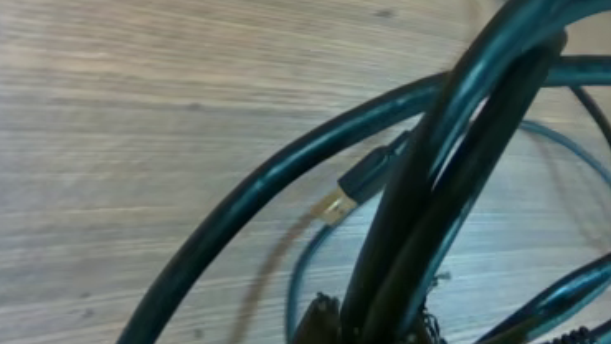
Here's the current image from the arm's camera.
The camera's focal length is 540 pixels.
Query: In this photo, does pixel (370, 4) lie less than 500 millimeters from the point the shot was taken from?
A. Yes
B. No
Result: A. Yes
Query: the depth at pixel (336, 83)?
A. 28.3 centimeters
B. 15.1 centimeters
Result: A. 28.3 centimeters
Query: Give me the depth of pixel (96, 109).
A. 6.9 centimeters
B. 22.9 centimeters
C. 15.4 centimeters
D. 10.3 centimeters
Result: B. 22.9 centimeters
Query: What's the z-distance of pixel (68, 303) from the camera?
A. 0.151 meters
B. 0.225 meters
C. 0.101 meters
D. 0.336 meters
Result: B. 0.225 meters
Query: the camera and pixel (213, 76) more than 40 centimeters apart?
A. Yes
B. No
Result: B. No
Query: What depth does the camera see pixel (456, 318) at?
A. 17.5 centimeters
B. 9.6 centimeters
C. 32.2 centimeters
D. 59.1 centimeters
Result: C. 32.2 centimeters
